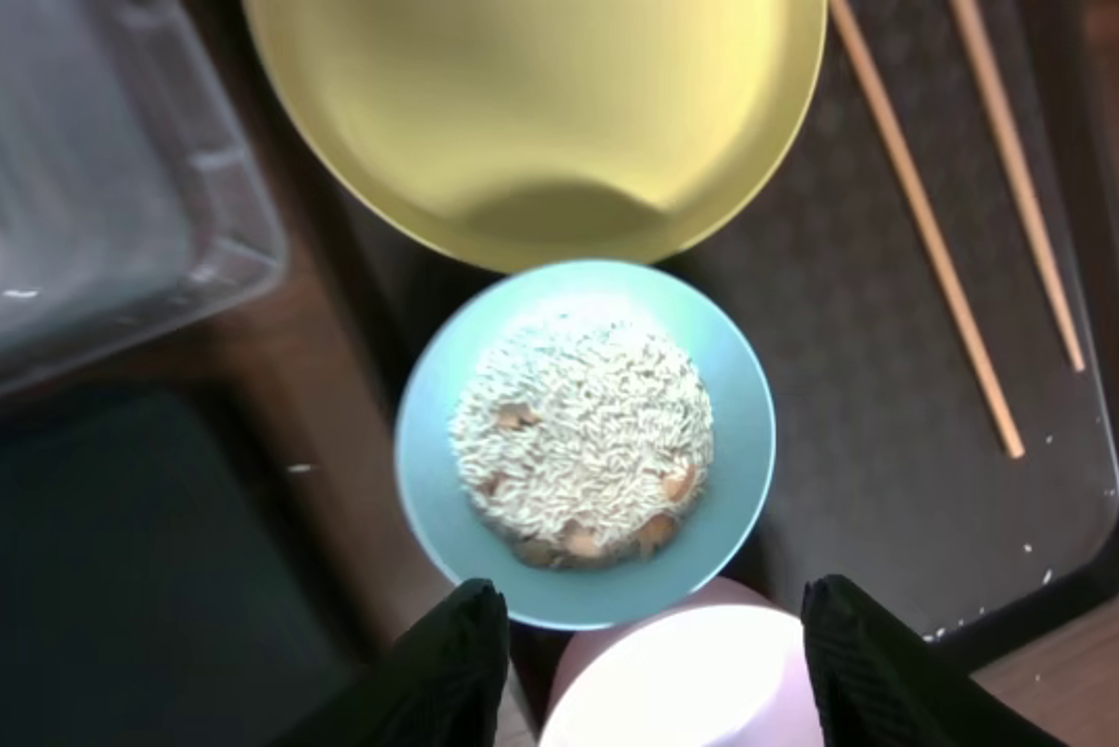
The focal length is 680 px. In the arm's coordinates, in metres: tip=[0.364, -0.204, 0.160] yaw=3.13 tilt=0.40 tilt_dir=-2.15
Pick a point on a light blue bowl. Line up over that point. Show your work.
Light blue bowl: at (566, 600)
Going straight down, the gripper lands at: (552, 418)
Gap right in the picture ≈ 0.004 m
Gap up in the picture ≈ -0.060 m
Picture right, in the arm's axes = (cos(yaw), sin(yaw)) = (cos(3.13), sin(3.13)) = (-1.000, 0.012)
Picture up, in the arm's axes = (-sin(yaw), cos(yaw)) = (-0.012, -1.000)
Move = gap right * picture right + gap up * picture up = 0.004 * (-1.000, 0.012) + (-0.060) * (-0.012, -1.000) = (-0.003, 0.060) m
Target = tip + move = (0.364, -0.204) + (-0.003, 0.060) = (0.361, -0.144) m
Length of the move = sqrt((-0.003)^2 + 0.060^2) = 0.060 m
Lined up before the move (within 0.02 m)? 0.060 >= 0.02, so no
